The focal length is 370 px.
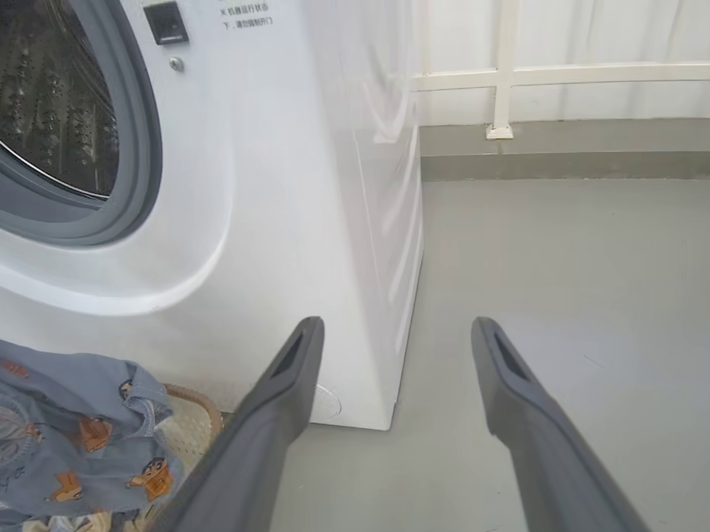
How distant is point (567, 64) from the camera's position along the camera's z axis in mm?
886

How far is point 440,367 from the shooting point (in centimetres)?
53.5

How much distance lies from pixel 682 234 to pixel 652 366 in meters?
0.375

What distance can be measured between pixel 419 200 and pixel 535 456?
2.013 feet

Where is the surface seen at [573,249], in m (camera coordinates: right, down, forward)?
(0.424, -0.032, 0.700)

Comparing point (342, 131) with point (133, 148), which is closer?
point (342, 131)

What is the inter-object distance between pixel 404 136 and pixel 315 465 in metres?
0.414

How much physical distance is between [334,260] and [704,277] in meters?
0.680

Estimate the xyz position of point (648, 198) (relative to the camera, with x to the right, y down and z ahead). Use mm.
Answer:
(670, -156, 802)

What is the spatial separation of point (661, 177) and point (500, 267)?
0.559m

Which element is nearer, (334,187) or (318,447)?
(334,187)

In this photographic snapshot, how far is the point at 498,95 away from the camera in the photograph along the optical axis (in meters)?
0.908

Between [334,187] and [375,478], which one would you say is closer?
[334,187]

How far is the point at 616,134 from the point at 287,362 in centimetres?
116.7

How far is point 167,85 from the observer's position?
245 millimetres

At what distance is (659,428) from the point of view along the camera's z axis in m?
0.412

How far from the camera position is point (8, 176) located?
1.343 feet

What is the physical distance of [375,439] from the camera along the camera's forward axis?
0.465m

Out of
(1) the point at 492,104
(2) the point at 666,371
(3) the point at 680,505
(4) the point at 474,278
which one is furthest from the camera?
(1) the point at 492,104

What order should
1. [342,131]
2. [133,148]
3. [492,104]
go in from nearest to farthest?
[342,131] < [133,148] < [492,104]

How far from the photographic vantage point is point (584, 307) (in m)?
0.581

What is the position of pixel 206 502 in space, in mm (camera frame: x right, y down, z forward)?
(-21, 34, 55)

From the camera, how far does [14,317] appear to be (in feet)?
1.513
